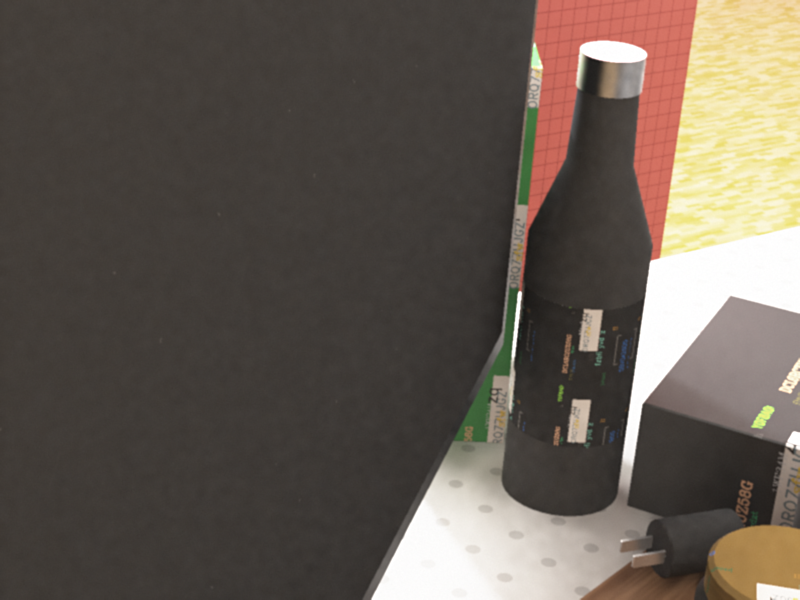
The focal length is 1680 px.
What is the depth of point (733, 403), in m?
0.83
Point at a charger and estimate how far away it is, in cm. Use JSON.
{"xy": [681, 541], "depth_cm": 78.0}
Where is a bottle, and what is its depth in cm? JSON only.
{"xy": [582, 302], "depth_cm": 78.4}
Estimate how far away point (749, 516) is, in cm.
81.7
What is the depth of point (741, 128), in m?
3.35
